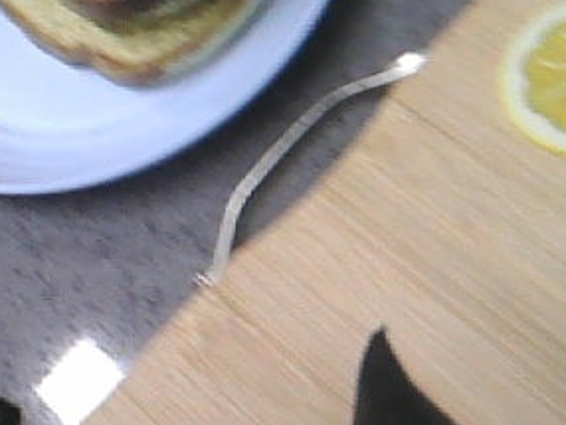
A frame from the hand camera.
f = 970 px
Looking through the camera, point (475, 91) is about 332 millimetres away.
Point (54, 0) is at a depth of 369 millimetres.
The distance from the camera to point (165, 372) is 320 millimetres.
The distance between the lens and point (307, 289) is 322 millimetres.
